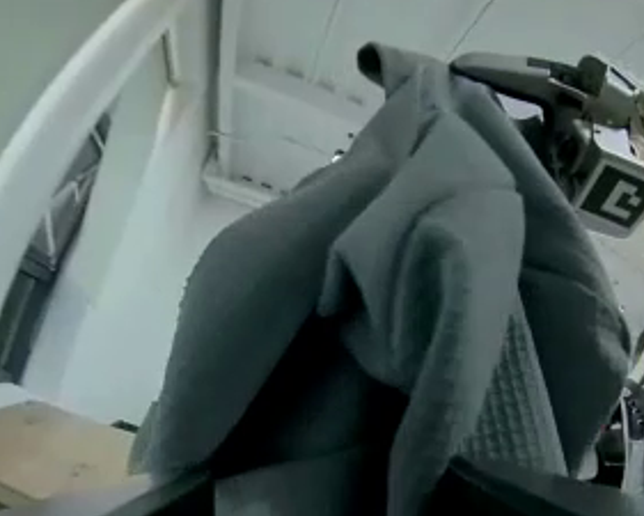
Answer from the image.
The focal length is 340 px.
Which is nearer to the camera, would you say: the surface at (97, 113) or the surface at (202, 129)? The surface at (97, 113).
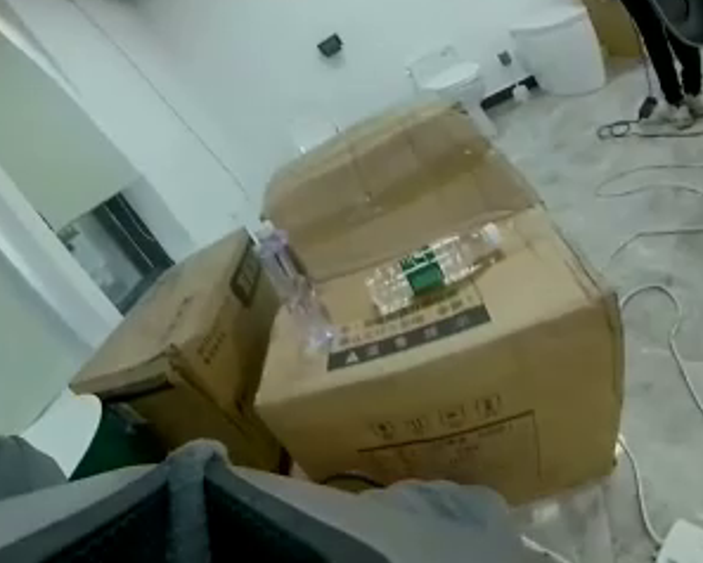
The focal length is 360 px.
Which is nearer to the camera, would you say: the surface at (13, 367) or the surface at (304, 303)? The surface at (304, 303).
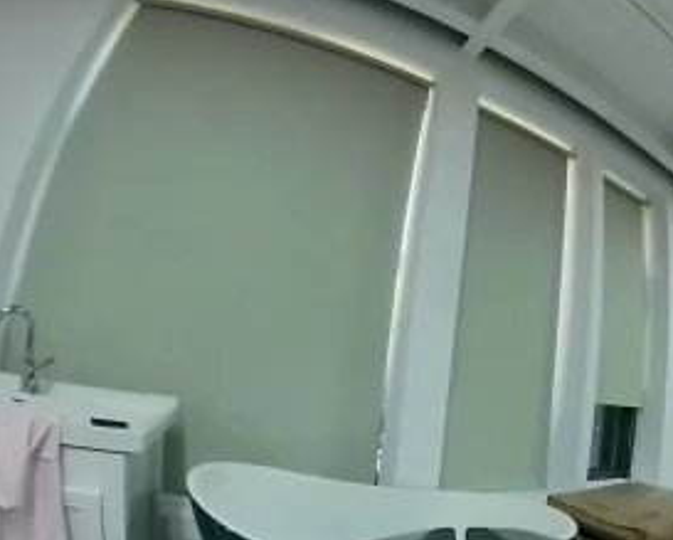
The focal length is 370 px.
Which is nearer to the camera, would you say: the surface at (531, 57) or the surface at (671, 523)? The surface at (671, 523).
